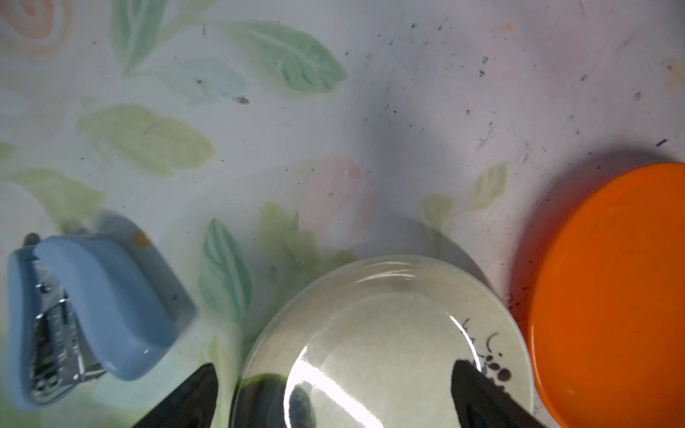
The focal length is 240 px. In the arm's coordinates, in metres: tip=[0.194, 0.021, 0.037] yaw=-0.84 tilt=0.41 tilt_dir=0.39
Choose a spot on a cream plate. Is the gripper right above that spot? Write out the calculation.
Cream plate: pixel (358, 351)
Where the gripper would land: (323, 339)
Offset right in the image: about 0.017 m
Offset up in the image: about -0.008 m
Image right, in the arm's axes = (cos(yaw), sin(yaw)) = (cos(-0.84), sin(-0.84)) = (0.667, -0.745)
Image up, in the arm's axes = (-sin(yaw), cos(yaw)) = (0.745, 0.667)
Move = offset right * image right + offset up * image up = 0.017 * (0.667, -0.745) + (-0.008) * (0.745, 0.667) = (0.005, -0.018) m
New position = tip + move = (0.194, 0.021) + (0.005, -0.018) = (0.199, 0.003) m
Length of the move = sqrt(0.005^2 + (-0.018)^2) = 0.019 m
Lined up (within 0.02 m)? 0.019 < 0.02, so yes
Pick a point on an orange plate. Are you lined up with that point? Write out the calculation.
Orange plate: pixel (607, 309)
Where the gripper would land: (323, 339)
Offset right in the image: about 0.167 m
Offset up in the image: about 0.006 m
Image right, in the arm's axes = (cos(yaw), sin(yaw)) = (cos(-0.84), sin(-0.84)) = (0.667, -0.745)
Image up, in the arm's axes = (-sin(yaw), cos(yaw)) = (0.745, 0.667)
Move = offset right * image right + offset up * image up = 0.167 * (0.667, -0.745) + 0.006 * (0.745, 0.667) = (0.116, -0.120) m
New position = tip + move = (0.194, 0.021) + (0.116, -0.120) = (0.310, -0.099) m
Length of the move = sqrt(0.116^2 + (-0.120)^2) = 0.167 m
Lined up (within 0.02 m)? 0.167 >= 0.02, so no
